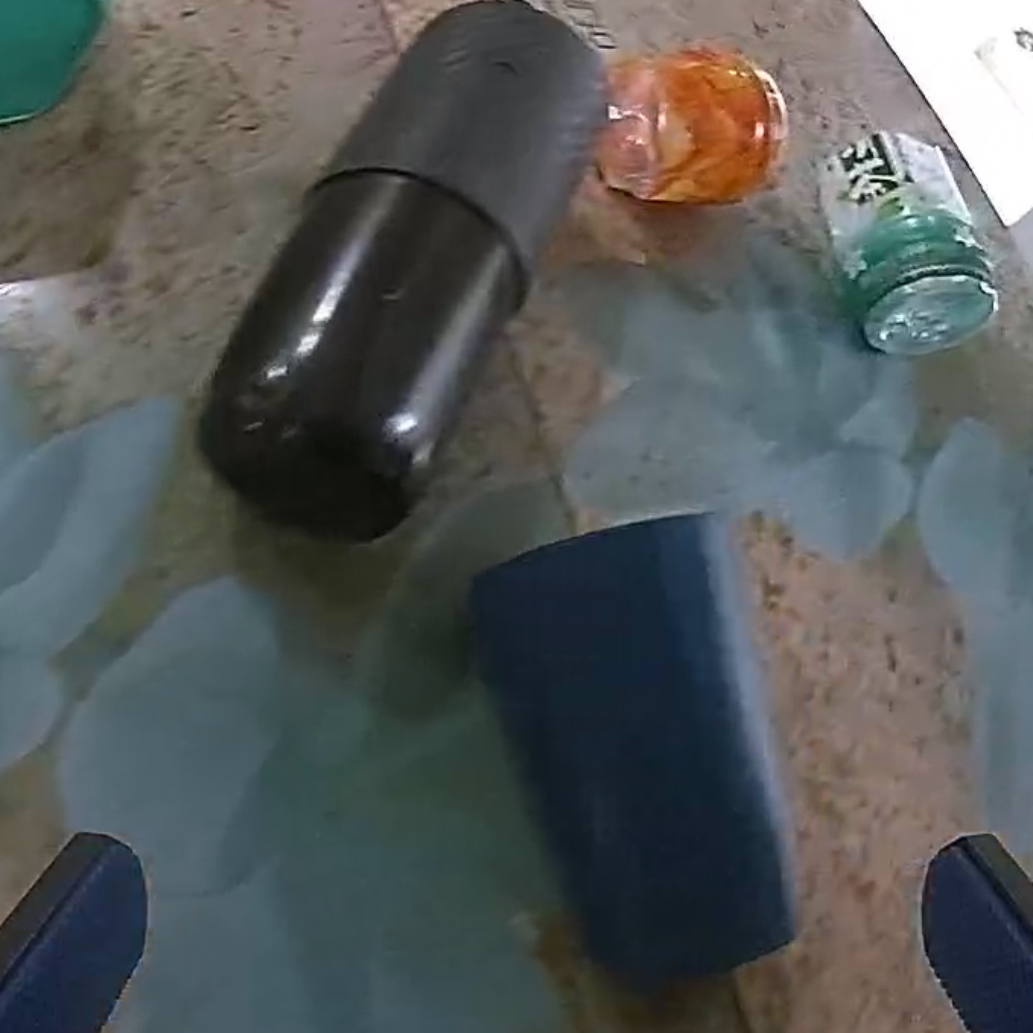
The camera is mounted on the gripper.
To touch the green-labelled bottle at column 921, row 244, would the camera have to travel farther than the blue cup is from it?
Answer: yes
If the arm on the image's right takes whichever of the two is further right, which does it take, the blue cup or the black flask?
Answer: the blue cup
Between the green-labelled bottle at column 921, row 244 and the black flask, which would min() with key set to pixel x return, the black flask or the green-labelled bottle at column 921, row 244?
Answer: the black flask
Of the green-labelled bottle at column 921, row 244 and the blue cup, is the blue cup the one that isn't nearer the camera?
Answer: no
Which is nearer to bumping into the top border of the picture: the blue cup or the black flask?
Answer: the black flask
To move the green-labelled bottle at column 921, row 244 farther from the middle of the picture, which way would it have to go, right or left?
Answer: right
